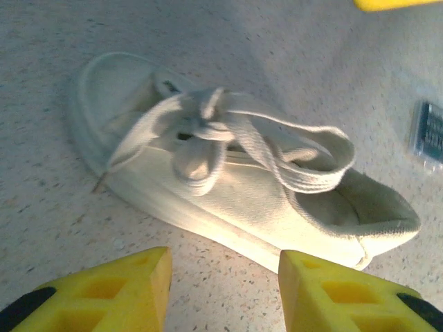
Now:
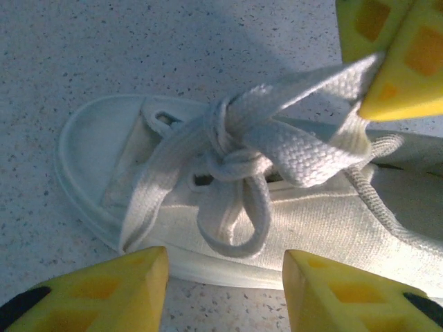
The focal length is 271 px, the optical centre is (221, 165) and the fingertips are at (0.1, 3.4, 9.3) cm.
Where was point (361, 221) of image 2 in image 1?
[274, 189]
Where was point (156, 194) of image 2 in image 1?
[146, 135]
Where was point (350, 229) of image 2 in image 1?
[266, 192]
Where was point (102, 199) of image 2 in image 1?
[105, 126]
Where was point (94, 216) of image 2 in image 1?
[93, 137]
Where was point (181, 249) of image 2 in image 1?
[149, 179]
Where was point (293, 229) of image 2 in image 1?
[232, 186]
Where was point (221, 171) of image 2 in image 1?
[200, 131]
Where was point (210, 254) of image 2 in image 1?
[170, 189]
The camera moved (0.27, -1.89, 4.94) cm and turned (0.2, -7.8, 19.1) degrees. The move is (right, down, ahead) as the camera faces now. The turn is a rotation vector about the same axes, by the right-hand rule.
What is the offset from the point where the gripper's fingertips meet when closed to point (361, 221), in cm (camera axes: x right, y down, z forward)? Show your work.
Same point in image 1: (274, 189)
Lens distortion: small
With the camera's turn undone = (274, 189) rotated by (-0.2, 7.8, -19.1) degrees = (318, 165)
Shift in y = 165 - 221 = -56 px
Pixels from centre = 165 - 165 = 0 px
Depth = (focal length × move down - pixels from centre × move ahead) / shift = (271 × (-1.89) - 0 × 4.94) / (-56) = (-512.19 - 0) / (-56) = -512.19 / (-56) = 9.1 cm
Right of the camera = (x - centre x) × depth / focal length = (361 - 221) × 9.1 / 271 = 4.7 cm
Down from the camera = (y - centre y) × depth / focal length = (221 - 165) × 9.1 / 271 = 1.9 cm
Offset = (right, down, depth) - fingertips = (4.7, 1.9, 9.1) - (0.1, 3.4, 9.3) = (4.6, -1.5, -0.2) cm
Between the fingers? maybe
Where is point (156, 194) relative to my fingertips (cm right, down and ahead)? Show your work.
Same point in image 1: (146, 135)
Lens distortion: small
With the camera's turn undone = (146, 135) rotated by (-0.2, 7.8, -19.1) degrees = (179, 156)
Shift in y = 156 - 194 = -38 px
Pixels from centre = 156 - 165 = -9 px
Depth = (focal length × move down - pixels from centre × move ahead) / shift = (271 × (-1.89) - (-9) × 4.94) / (-38) = (-512.19 - (-44.46)) / (-38) = -467.73 / (-38) = 12.3 cm
Right of the camera = (x - centre x) × depth / focal length = (156 - 221) × 12.3 / 271 = -3.0 cm
Down from the camera = (y - centre y) × depth / focal length = (194 - 165) × 12.3 / 271 = 1.3 cm
Offset = (right, down, depth) - fingertips = (-3.0, 1.3, 12.3) - (0.1, 3.4, 9.3) = (-3.1, -2.1, 3.0) cm
Between the fingers? no
